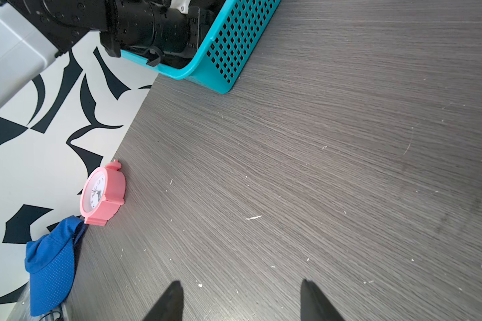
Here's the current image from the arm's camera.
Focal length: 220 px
The fabric at (49, 261) stays where it is. Does the teal basket at (214, 68) need to be moved left or right to reach it? left
With an aperture of 1.7 in, is the gripper wide enough for the fabric at (49, 261)? (Y/N) N
Keeping the pink alarm clock where it is, which way must the teal basket at (214, 68) be moved to reach it, right or left? left
Does moving the teal basket at (214, 68) to where the fabric at (49, 261) is mean moving it farther from the camera or closer to the camera? farther
Down or up in the picture: which way must the pink alarm clock go to end up at the fabric at (49, 261)? down
